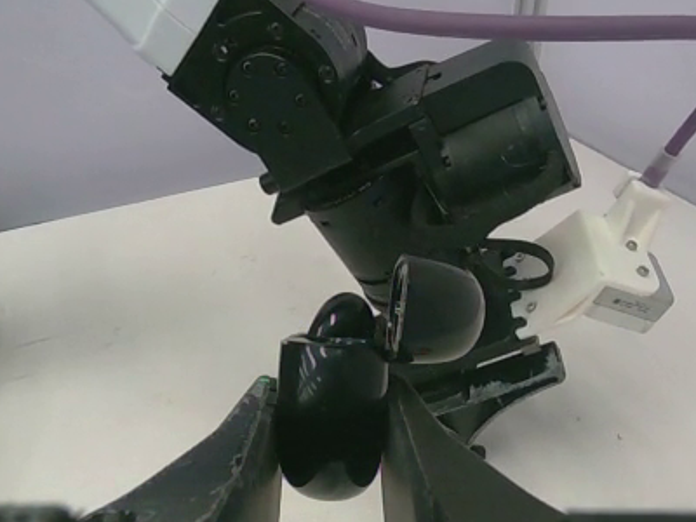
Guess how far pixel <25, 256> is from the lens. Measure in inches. It's roughly 25.5 inches from the lens.
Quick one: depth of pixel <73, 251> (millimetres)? The depth is 652 millimetres.
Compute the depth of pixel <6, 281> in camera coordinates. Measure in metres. Pixel <6, 281> sits about 0.611 metres away.
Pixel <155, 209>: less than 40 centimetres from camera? Nope
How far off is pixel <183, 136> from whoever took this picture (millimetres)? Looks like 810 millimetres.
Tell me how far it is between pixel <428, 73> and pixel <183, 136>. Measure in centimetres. I'd say 57.0 centimetres.
